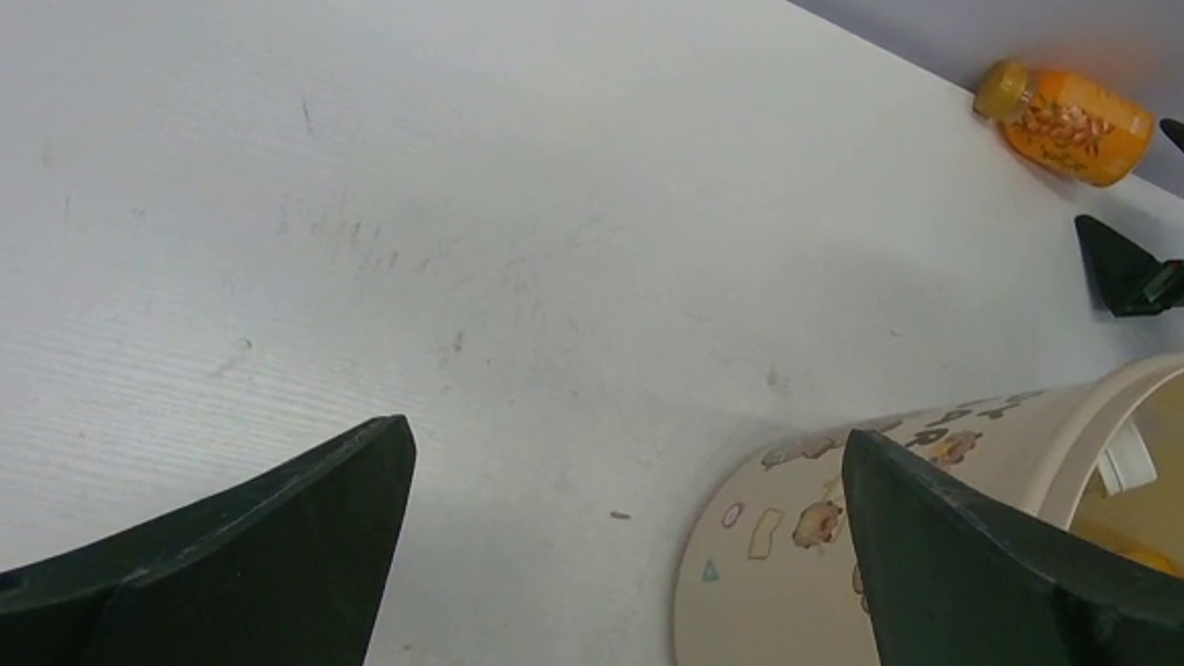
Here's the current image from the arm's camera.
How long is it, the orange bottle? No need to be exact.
12 centimetres
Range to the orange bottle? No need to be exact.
57 centimetres
